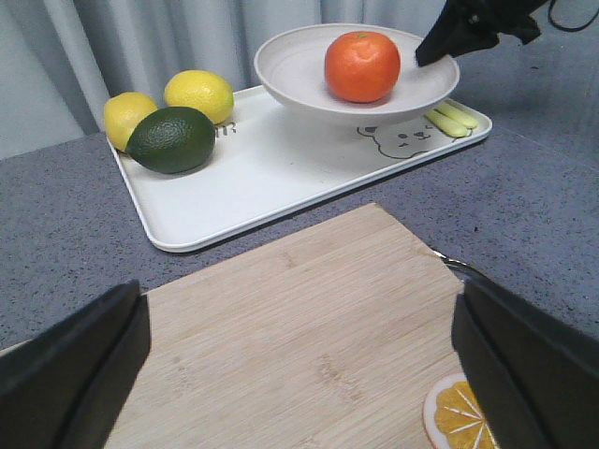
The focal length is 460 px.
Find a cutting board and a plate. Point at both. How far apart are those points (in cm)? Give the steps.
Cutting board: at (306, 341), depth ≈ 28.7 cm
Plate: at (290, 60), depth ≈ 49.4 cm
Gap across the image ≈ 24.1 cm
Depth gap = 49.4 − 28.7 = 20.7 cm
Distance = √(gap across the image² + depth gap²) = √(24.1² + 20.7²) = 31.8 cm
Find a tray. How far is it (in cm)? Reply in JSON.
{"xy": [279, 161], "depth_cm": 48.2}
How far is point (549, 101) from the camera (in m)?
0.558
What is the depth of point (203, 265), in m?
0.370
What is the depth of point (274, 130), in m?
0.540
